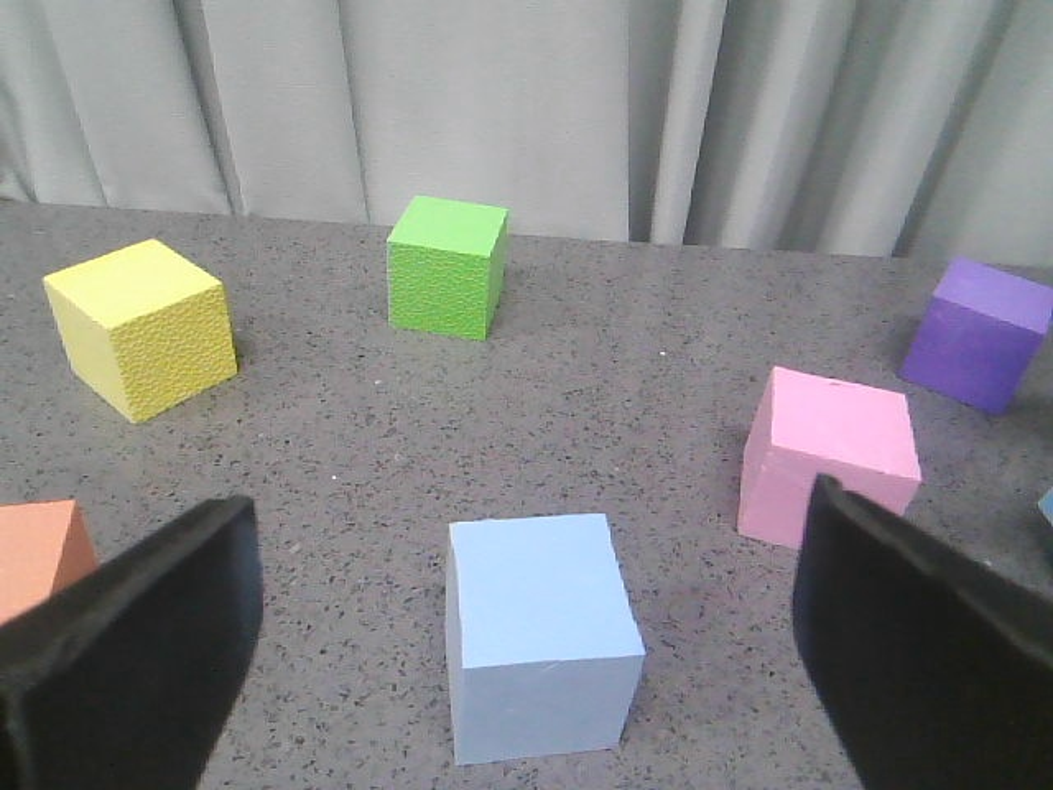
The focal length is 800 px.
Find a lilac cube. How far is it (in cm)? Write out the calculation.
Location: (984, 325)
Endpoints: (954, 396), (1006, 274)
Size in the image = sqrt((1006 - 954)**2 + (396 - 274)**2) = 133 px
Actual size ~ 7.9 cm
Distance = focal length * actual size / size in the image = 800 * 7.9 / 133 = 47.5 cm
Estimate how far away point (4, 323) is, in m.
0.465
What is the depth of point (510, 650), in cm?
25.7
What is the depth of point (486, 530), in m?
0.296
